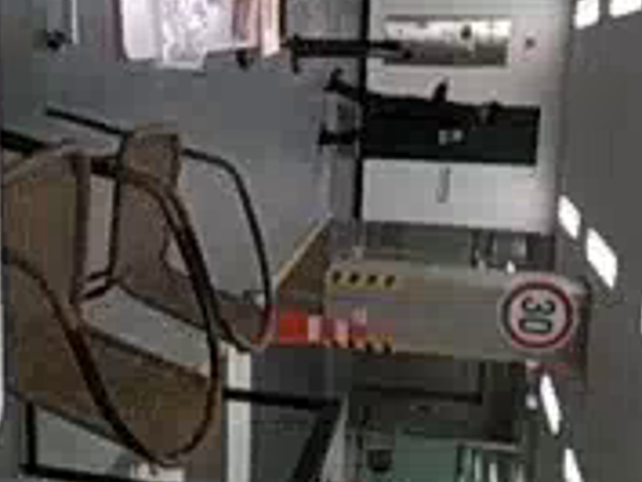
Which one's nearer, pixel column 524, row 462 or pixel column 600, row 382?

Pixel column 600, row 382.

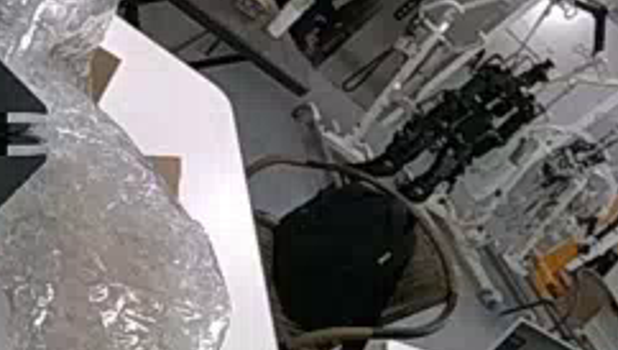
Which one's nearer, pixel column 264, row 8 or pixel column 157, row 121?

Pixel column 157, row 121.

